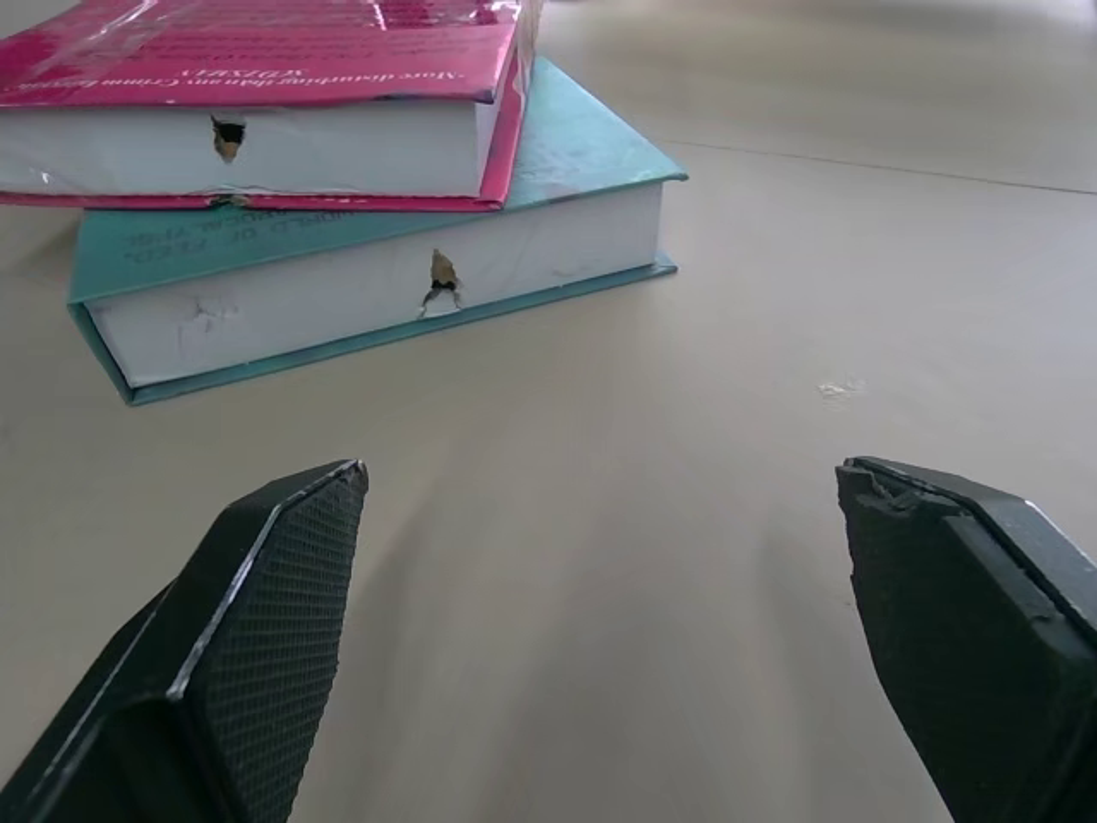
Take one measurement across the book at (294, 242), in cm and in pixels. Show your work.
Physical span ~ 16.5 cm
Opposite edges: (71, 298), (660, 151)
Apparent span = sqrt((660 - 71)**2 + (298 - 151)**2) = 607 px
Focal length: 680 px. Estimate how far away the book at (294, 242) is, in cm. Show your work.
Depth = focal length * physical span / apparent span = 680 * 16.5 / 607 = 18.5 cm
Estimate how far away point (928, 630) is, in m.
0.074
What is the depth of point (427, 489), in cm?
15.9
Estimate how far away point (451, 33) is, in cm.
20.8
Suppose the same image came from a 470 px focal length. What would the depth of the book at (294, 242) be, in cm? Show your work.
Depth = focal length * physical span / apparent span = 470 * 16.5 / 607 = 12.8 cm
